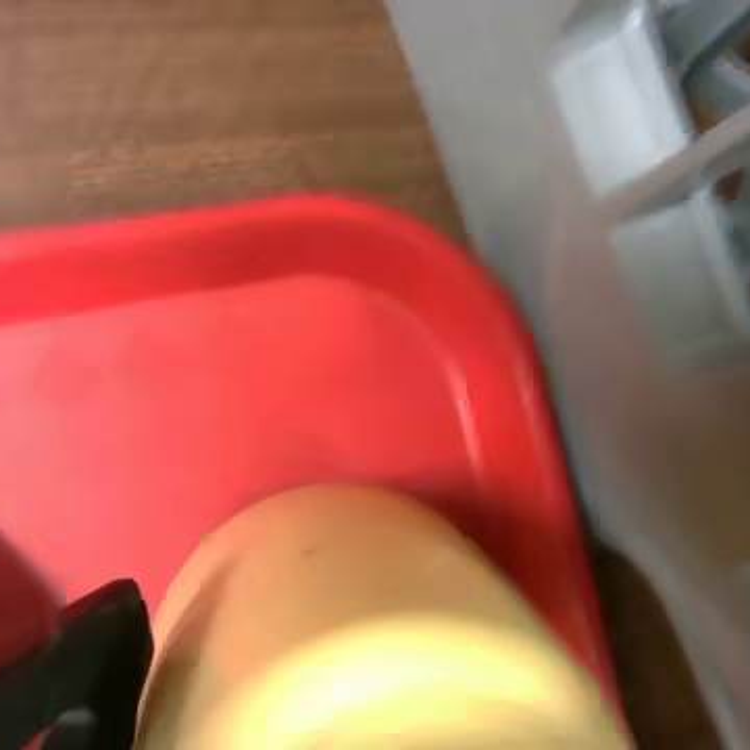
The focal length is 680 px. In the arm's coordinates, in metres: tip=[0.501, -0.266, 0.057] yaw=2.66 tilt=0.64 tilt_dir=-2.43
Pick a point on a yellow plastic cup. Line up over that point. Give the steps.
Yellow plastic cup: pixel (355, 613)
Where the gripper would land: (462, 615)
Gap right in the image ≈ -0.017 m
Gap up in the image ≈ 0.005 m
Image right, in the arm's axes = (cos(yaw), sin(yaw)) = (cos(2.66), sin(2.66)) = (-0.886, 0.463)
Image up, in the arm's axes = (-sin(yaw), cos(yaw)) = (-0.463, -0.886)
Move = gap right · image right + gap up · image up = -0.017 · (-0.886, 0.463) + 0.005 · (-0.463, -0.886) = (0.013, -0.012) m
New position = tip + move = (0.501, -0.266) + (0.013, -0.012) = (0.514, -0.278) m
Length of the move = √(0.013² + (-0.012)²) = 0.018 m
Lined up before moving (within 0.02 m)? 0.018 < 0.02, so yes
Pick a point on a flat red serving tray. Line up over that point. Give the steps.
Flat red serving tray: pixel (217, 357)
Where the gripper would land: (462, 615)
Gap right in the image ≈ -0.040 m
Gap up in the image ≈ 0.044 m
Image right, in the arm's axes = (cos(yaw), sin(yaw)) = (cos(2.66), sin(2.66)) = (-0.886, 0.463)
Image up, in the arm's axes = (-sin(yaw), cos(yaw)) = (-0.463, -0.886)
Move = gap right · image right + gap up · image up = -0.040 · (-0.886, 0.463) + 0.044 · (-0.463, -0.886) = (0.015, -0.058) m
New position = tip + move = (0.501, -0.266) + (0.015, -0.058) = (0.516, -0.324) m
Length of the move = √(0.015² + (-0.058)²) = 0.060 m
Lined up before moving (within 0.02 m)? 0.060 ≥ 0.02, so no
